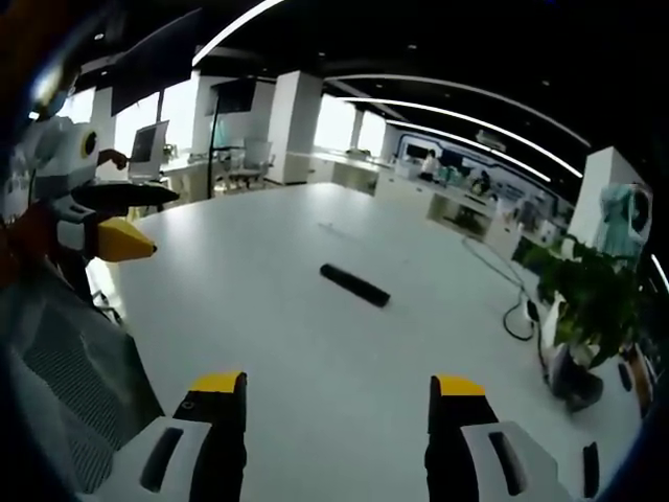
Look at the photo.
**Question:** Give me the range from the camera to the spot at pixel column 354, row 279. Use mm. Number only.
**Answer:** 437

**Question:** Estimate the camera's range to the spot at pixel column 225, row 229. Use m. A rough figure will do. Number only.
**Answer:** 0.56

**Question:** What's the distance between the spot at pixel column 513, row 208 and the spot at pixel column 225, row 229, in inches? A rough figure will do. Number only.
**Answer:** 132

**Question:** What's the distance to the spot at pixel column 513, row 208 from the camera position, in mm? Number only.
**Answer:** 2267

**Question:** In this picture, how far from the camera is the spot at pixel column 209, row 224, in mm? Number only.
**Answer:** 569

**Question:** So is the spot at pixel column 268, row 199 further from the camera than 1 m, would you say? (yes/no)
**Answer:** no

